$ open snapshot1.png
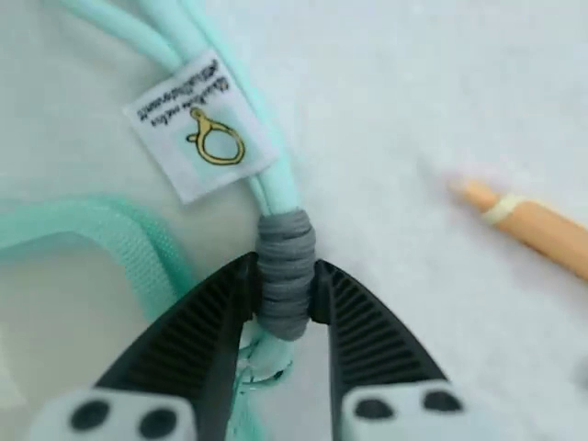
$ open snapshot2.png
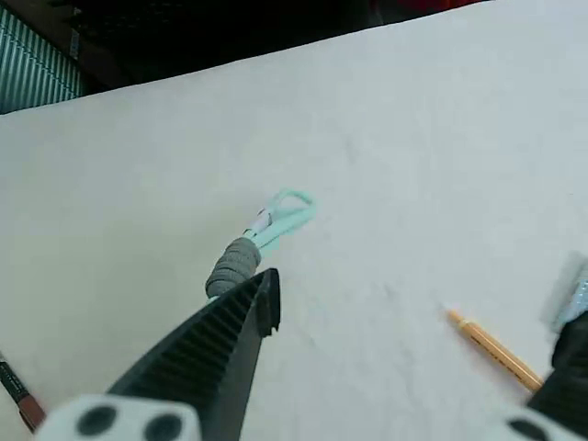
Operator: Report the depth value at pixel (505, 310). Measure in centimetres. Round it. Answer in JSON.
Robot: {"estimate_cm": 30}
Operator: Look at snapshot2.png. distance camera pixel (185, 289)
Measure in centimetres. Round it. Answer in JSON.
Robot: {"estimate_cm": 33}
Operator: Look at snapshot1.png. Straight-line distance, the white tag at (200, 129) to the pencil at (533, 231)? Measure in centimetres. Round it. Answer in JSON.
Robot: {"estimate_cm": 11}
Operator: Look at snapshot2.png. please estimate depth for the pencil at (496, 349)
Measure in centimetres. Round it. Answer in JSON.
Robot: {"estimate_cm": 28}
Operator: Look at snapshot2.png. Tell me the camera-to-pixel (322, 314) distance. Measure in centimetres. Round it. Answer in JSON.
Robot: {"estimate_cm": 31}
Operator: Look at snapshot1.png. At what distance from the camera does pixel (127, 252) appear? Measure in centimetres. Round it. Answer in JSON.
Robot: {"estimate_cm": 13}
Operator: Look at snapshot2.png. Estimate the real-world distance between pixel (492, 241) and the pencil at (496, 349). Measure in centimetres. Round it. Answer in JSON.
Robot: {"estimate_cm": 8}
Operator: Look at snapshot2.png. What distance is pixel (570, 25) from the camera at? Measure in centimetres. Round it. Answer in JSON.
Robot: {"estimate_cm": 35}
